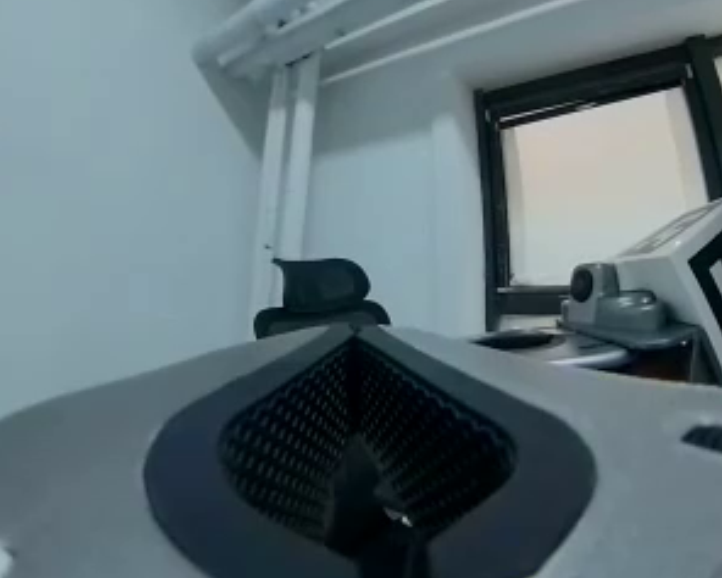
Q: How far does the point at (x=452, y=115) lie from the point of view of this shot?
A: Around 124.8 cm.
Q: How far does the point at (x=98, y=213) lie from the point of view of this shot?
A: Around 127.4 cm.
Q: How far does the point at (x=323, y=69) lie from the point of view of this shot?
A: Around 157.4 cm.
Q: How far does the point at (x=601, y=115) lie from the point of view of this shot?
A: Around 117.5 cm.
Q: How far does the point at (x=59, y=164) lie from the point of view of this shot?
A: Around 111.4 cm.
